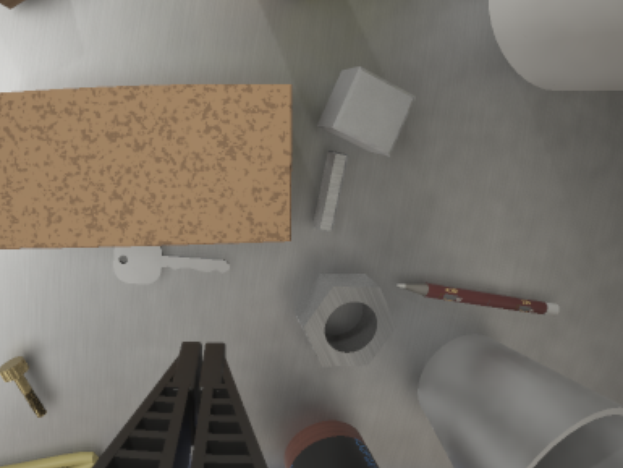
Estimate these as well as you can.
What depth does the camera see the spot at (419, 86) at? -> It's about 24.1 centimetres away.
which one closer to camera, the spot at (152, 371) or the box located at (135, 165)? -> Pretty sure it's the box located at (135, 165).
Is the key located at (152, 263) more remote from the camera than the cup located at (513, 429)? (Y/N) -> Y
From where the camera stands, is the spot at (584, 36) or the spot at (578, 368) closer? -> Going with the spot at (584, 36).
